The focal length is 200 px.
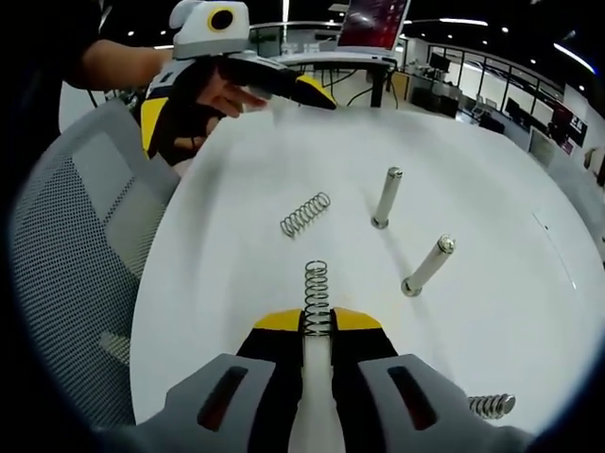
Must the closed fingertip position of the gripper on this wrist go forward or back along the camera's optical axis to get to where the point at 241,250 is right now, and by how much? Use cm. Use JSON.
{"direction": "forward", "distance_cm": 3.6}

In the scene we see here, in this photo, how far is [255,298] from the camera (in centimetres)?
13.3

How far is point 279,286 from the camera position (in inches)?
5.51

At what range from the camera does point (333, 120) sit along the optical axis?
1.245 feet

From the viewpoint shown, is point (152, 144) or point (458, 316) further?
point (458, 316)

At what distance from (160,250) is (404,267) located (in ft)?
0.74

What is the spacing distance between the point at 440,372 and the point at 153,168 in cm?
36.5

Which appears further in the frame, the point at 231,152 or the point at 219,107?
the point at 231,152

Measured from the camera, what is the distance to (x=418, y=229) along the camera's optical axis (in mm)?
174

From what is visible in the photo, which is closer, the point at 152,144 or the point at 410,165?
the point at 152,144

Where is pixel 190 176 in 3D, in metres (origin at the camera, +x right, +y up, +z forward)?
(-0.172, 0.067, 0.247)

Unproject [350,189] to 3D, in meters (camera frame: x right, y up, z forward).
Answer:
(0.044, 0.038, 0.216)

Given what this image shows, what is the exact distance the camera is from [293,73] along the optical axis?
0.16m

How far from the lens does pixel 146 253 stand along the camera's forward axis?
165 millimetres

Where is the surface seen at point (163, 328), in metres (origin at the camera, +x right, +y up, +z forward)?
(-0.114, -0.082, 0.108)

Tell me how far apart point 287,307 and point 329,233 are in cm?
7.3

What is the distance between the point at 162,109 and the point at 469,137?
0.66m

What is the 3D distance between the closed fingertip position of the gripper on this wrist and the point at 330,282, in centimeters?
2.7

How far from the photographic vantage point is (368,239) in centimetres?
16.8

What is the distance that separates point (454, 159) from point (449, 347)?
325mm

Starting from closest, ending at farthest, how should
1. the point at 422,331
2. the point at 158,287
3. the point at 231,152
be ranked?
1. the point at 422,331
2. the point at 158,287
3. the point at 231,152

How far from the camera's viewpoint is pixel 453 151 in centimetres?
30.8

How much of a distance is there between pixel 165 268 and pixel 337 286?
0.501 ft

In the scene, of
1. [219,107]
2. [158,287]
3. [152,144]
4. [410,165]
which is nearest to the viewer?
[152,144]

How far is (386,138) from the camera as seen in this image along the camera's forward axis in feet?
1.05

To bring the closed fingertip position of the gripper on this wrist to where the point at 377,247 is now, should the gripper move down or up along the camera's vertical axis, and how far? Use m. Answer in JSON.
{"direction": "up", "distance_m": 0.041}

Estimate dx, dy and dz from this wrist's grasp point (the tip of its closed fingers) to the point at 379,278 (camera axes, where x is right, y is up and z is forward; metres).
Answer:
(0.048, 0.020, 0.016)
